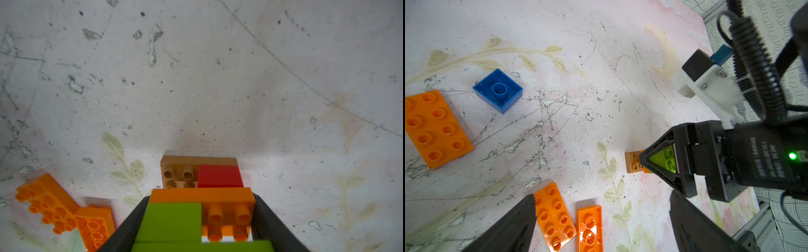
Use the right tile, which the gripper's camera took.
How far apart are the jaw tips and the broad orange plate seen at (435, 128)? 16.2 cm
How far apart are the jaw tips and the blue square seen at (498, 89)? 15.4 cm
